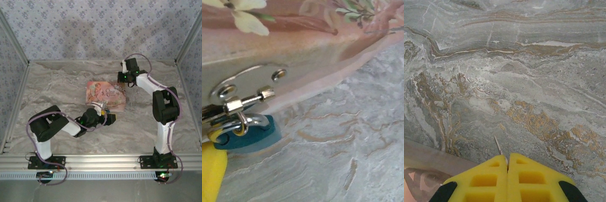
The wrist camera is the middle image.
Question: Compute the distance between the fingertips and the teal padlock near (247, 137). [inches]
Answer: About 1.3 inches

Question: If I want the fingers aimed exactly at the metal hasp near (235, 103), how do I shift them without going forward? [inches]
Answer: Left by 1.0 inches, then up by 1.4 inches

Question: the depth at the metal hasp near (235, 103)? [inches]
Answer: About 2.5 inches

